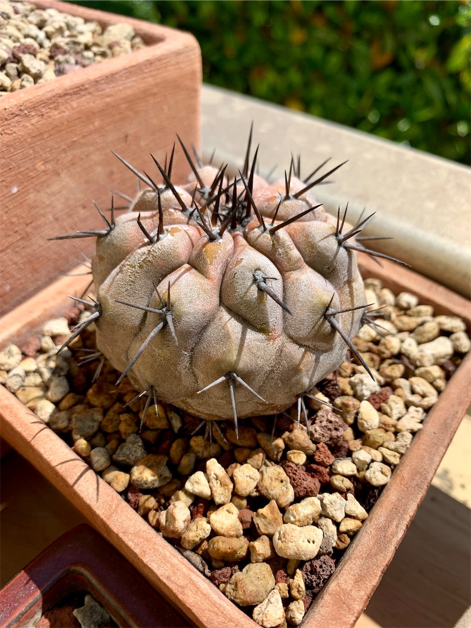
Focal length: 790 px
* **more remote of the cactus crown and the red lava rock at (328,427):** the red lava rock
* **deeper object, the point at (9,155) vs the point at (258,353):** the point at (9,155)
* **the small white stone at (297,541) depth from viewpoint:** 8 inches
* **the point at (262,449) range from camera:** 9 inches
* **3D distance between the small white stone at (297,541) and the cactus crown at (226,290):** 3 inches
